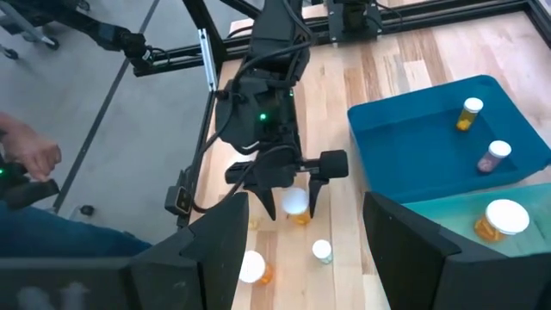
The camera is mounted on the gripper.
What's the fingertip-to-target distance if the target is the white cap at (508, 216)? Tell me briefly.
My estimate: 389 mm.
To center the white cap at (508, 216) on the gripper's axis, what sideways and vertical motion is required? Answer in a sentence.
You'd move 291 mm to the right and 143 mm down.
